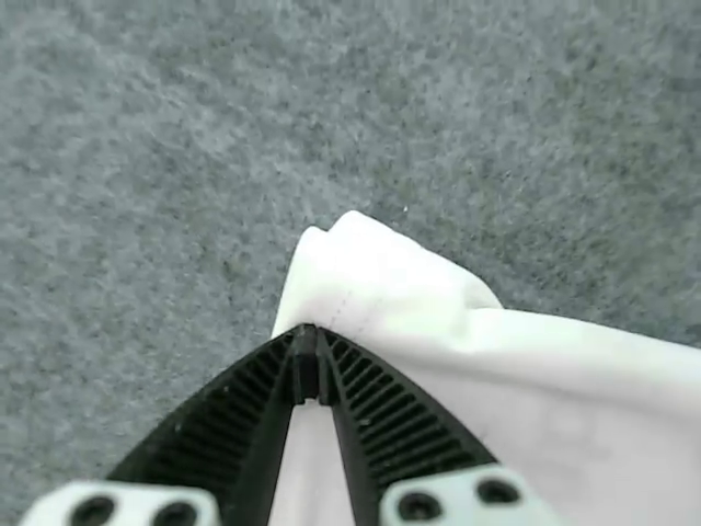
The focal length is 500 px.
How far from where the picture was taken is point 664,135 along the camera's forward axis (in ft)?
0.385

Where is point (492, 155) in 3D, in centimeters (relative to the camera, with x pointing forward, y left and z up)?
(11.9, -3.7, 2.5)

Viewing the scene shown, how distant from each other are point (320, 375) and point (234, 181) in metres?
0.051

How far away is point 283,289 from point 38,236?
0.204 ft

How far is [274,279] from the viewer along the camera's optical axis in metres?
0.125

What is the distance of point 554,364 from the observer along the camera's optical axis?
0.119 meters

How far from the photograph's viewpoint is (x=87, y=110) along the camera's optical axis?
0.120 metres

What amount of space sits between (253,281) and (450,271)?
1.91 inches

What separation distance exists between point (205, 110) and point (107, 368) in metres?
0.070

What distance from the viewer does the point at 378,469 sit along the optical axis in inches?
3.21

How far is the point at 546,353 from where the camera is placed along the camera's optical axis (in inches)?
4.68

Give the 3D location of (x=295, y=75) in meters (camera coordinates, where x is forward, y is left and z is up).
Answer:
(0.118, 0.010, 0.043)

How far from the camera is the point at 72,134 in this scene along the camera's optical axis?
0.121 meters

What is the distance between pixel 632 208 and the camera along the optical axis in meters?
0.120

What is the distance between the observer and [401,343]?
0.120m

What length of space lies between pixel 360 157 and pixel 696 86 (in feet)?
0.261

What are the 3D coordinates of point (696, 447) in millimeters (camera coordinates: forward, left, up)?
(123, -89, -47)

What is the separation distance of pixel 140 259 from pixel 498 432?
0.100 metres
